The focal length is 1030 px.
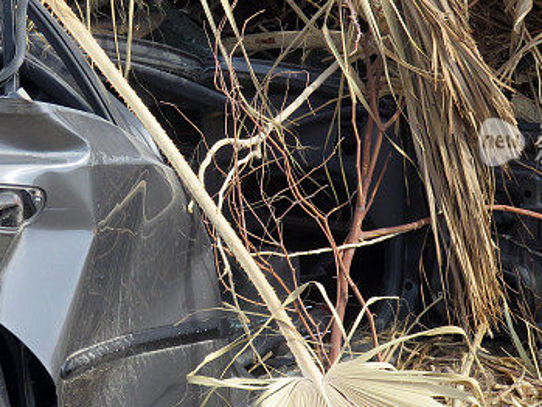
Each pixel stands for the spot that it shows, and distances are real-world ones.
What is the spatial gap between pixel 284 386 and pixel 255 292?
29.9 inches

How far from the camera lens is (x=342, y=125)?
337 centimetres

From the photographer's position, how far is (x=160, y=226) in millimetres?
2606

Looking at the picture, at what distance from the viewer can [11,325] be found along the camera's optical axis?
215 cm

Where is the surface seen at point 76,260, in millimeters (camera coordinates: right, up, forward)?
(-438, -128, 2318)

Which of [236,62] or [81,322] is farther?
[236,62]

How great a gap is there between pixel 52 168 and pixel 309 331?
2.89ft

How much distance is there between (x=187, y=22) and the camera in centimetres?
348

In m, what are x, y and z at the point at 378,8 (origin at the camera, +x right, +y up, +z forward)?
(0.33, 0.60, 3.18)

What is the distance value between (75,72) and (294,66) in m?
0.94

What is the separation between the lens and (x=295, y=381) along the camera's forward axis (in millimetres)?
2492

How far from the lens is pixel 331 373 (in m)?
2.51

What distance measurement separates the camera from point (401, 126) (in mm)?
3286

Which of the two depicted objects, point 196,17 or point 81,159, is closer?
point 81,159

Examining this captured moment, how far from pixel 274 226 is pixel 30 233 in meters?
1.48

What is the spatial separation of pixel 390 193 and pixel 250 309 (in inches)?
25.3

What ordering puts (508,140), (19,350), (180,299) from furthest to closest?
1. (508,140)
2. (180,299)
3. (19,350)

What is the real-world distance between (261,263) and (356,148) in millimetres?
618

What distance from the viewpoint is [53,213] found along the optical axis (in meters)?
2.29

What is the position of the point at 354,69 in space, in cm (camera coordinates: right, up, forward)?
(27, 43, 329)

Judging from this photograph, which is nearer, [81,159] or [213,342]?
[81,159]

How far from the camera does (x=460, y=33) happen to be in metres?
3.13

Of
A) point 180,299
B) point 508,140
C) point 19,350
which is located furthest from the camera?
point 508,140
